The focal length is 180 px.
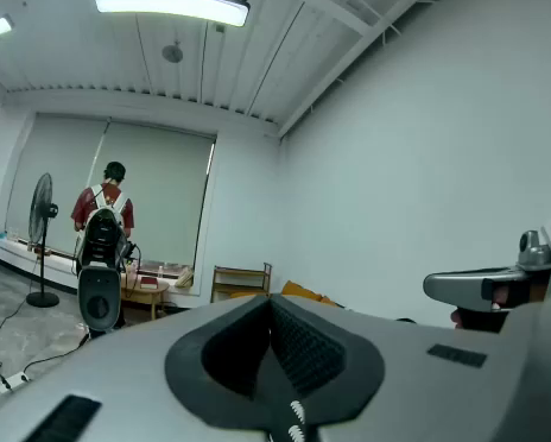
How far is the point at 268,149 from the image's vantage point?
2.790m

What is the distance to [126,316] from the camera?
1655mm

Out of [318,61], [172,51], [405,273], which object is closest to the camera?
[405,273]

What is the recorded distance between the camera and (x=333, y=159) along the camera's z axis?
5.424 ft

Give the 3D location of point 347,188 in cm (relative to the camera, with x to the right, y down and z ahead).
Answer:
(60.8, -26.9, 144.4)

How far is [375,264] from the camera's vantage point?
109.8 cm

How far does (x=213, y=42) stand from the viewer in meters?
1.271

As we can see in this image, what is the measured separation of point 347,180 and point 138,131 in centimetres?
306.6

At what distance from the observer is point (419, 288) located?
31.28 inches

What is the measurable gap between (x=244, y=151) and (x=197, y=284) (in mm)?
2067

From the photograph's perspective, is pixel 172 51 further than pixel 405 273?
Yes

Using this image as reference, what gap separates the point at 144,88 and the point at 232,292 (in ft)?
10.487

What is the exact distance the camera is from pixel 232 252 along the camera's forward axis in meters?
2.467

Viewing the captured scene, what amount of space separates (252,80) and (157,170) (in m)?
1.857

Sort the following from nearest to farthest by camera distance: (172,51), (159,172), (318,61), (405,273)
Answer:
(405,273)
(172,51)
(318,61)
(159,172)

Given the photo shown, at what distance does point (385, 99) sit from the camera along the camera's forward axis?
109.0 centimetres

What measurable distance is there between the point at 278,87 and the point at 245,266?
2480 millimetres

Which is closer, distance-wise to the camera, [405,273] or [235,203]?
[405,273]

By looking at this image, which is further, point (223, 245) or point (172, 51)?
point (223, 245)

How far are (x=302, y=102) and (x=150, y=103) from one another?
2.244m

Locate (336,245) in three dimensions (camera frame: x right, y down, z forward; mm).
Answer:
(517, 210, 1482)

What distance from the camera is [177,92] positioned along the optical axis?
6.605ft

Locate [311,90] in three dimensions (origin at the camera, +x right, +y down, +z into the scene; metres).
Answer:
(0.437, -1.496, 1.753)
